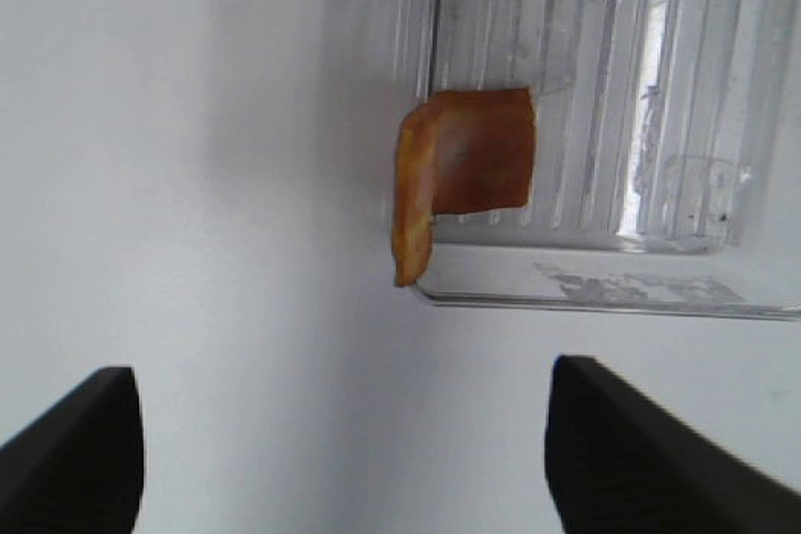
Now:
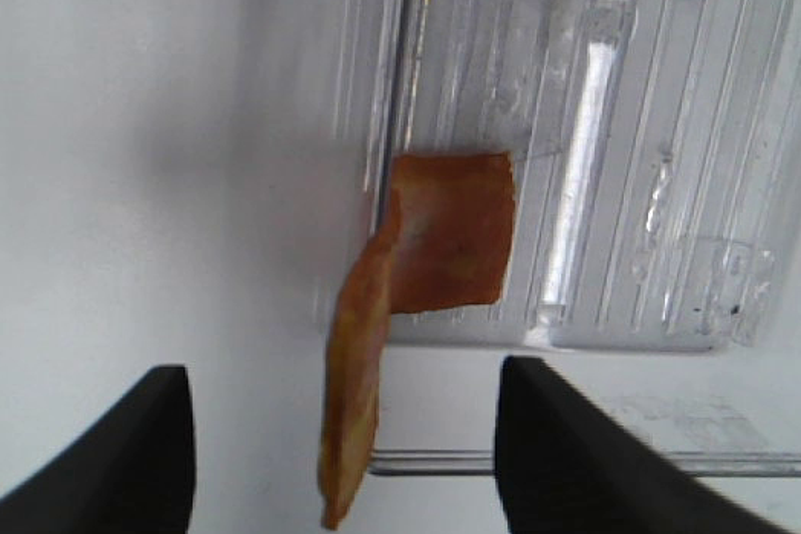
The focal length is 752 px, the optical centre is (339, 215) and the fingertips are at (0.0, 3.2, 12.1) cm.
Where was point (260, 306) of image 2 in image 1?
[340, 212]
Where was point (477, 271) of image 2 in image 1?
[508, 181]
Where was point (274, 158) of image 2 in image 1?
[349, 97]
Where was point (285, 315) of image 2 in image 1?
[357, 220]
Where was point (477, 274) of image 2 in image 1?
[508, 184]
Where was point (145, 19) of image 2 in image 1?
out of view
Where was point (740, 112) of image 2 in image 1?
[712, 55]
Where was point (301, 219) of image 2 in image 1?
[370, 143]
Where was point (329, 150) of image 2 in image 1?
[389, 89]
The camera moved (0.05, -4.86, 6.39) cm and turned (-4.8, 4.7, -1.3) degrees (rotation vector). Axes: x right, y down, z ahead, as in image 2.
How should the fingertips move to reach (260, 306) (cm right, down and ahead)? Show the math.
Match in image 1: (340, 212)
Lens distortion: small
Corrected for the turn = (340, 212) rotated by (4.8, -4.7, 1.3) degrees = (279, 148)
Shift in y = 148 - 306 = -158 px
Pixels from centre = 148 - 215 = -67 px
Depth = (focal length × move down - pixels from centre × move ahead) / shift = (752 × (-4.86) - (-67) × 6.39) / (-158) = (-3654.72 - (-428.13)) / (-158) = -3226.59 / (-158) = 20.4 cm
Right of the camera = (x - centre x) × depth / focal length = (260 - 339) × 20.4 / 752 = -2.1 cm
Down from the camera = (y - centre y) × depth / focal length = (306 - 215) × 20.4 / 752 = 2.5 cm
From the fingertips = (right, down, depth) - fingertips = (-2.1, 2.5, 20.4) - (0.0, 3.2, 12.1) = (-2.1, -0.7, 8.3) cm
Would the fingertips close on that exact spot? no
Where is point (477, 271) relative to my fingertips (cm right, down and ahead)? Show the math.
Match in image 1: (508, 181)
Lens distortion: small
Corrected for the turn = (508, 181) rotated by (4.8, -4.7, 1.3) degrees = (447, 122)
Shift in y = 122 - 271 = -149 px
Pixels from centre = 122 - 215 = -93 px
Depth = (focal length × move down - pixels from centre × move ahead) / shift = (752 × (-4.86) - (-93) × 6.39) / (-149) = (-3654.72 - (-594.27)) / (-149) = -3060.45 / (-149) = 20.5 cm
Right of the camera = (x - centre x) × depth / focal length = (477 - 339) × 20.5 / 752 = 3.8 cm
Down from the camera = (y - centre y) × depth / focal length = (271 - 215) × 20.5 / 752 = 1.5 cm
From the fingertips = (right, down, depth) - fingertips = (3.8, 1.5, 20.5) - (0.0, 3.2, 12.1) = (3.8, -1.7, 8.4) cm
Would the fingertips close on that exact spot? no
